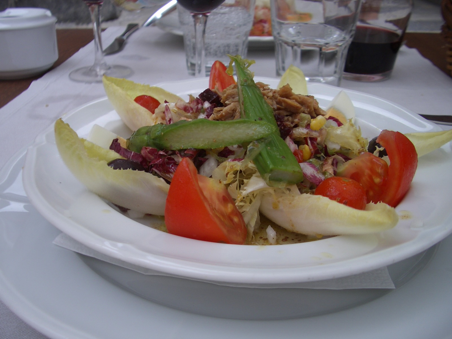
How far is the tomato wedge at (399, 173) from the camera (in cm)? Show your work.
Edge pixels: (390, 130), (394, 207)
Real span ≈ 3.6 cm
Span in pixels = √((394 − 390)² + (207 − 130)²) = 77 px
Focal length ≈ 460 px
Depth = focal length × real span / span in pixels = 460 × 3.6 / 77 = 21.5 cm
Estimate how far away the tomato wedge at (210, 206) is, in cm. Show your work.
Edge pixels: (188, 158), (188, 238)
Real span ≈ 3.7 cm
Span in pixels = 238 − 158 = 80 px
Depth = focal length × real span / span in pixels = 460 × 3.7 / 80 = 21.3 cm
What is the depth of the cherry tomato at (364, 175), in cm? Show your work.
Edge pixels: (341, 165), (379, 200)
Real span ≈ 2.5 cm
Span in pixels = √((379 − 341)² + (200 − 165)²) = 52 px
Depth = focal length × real span / span in pixels = 460 × 2.5 / 52 = 22.1 cm
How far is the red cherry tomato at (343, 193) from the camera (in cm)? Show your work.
Edge pixels: (317, 186), (366, 204)
Real span ≈ 2.4 cm
Span in pixels = √((366 − 317)² + (204 − 186)²) = 52 px
Depth = focal length × real span / span in pixels = 460 × 2.4 / 52 = 21.2 cm
